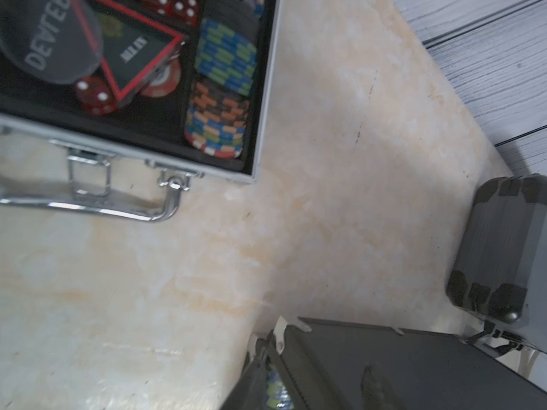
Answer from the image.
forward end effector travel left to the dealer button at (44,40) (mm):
105
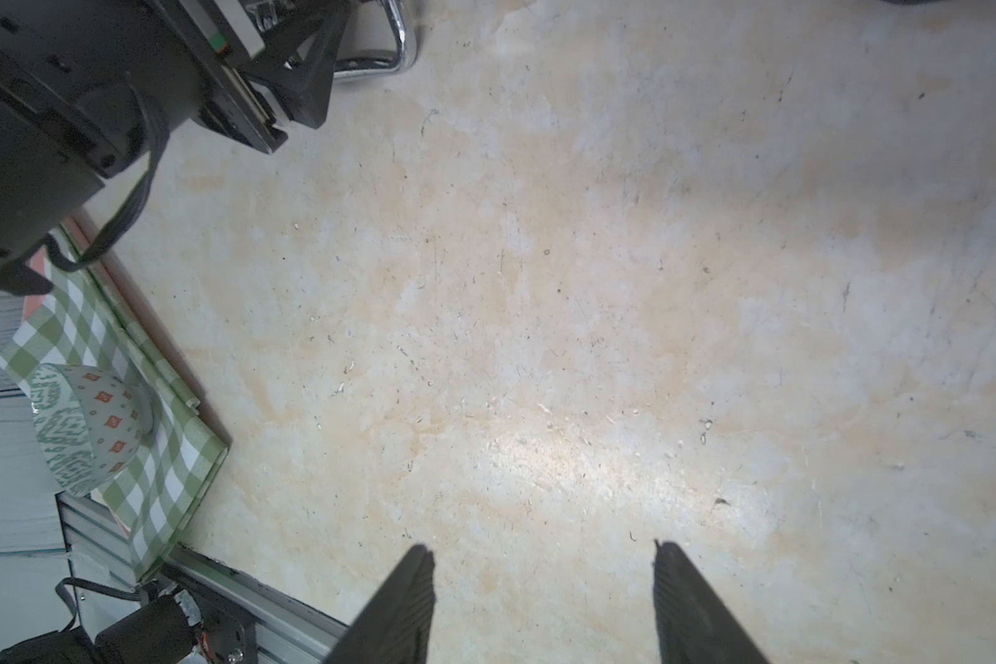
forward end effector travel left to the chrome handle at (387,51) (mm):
214
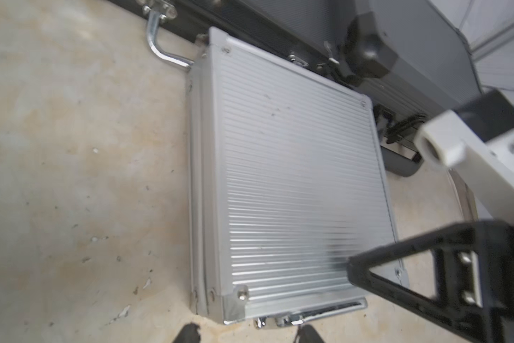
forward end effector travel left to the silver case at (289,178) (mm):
116
